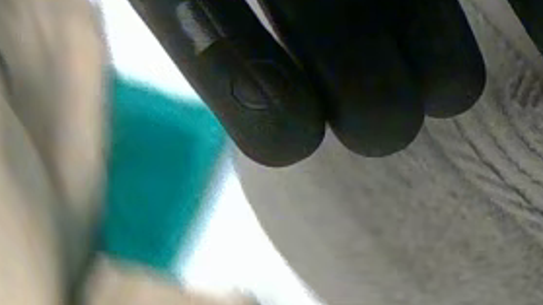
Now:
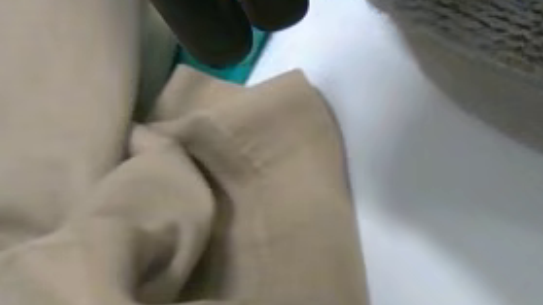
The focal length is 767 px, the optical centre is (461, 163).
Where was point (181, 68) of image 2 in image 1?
[106, 262]
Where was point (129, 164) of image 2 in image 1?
out of view
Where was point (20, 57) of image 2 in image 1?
out of view
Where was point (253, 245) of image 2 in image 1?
out of view
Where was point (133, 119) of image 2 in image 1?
out of view
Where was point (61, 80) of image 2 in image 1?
out of view
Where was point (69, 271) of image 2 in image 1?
out of view
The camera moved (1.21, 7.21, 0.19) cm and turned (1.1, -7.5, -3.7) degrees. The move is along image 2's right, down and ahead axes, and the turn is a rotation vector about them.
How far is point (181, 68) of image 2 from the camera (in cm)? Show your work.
Same point in image 1: (106, 262)
Lens distortion: small
With the camera's turn undone = (106, 262) rotated by (-1.1, 7.5, 3.7) degrees = (215, 253)
Shift in y = 253 - 68 = 185 px
Pixels from centre = 253 - 163 = 90 px
Depth = (focal length * move down - pixels from centre * move ahead) / shift = (767 * 7.21 - 90 * 0.19) / 185 = (5530.07 - 17.1) / 185 = 5512.97 / 185 = 29.8 cm
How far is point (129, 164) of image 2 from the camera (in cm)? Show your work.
Same point in image 1: out of view, so can't triangulate
Estimated depth: about 23.6 cm
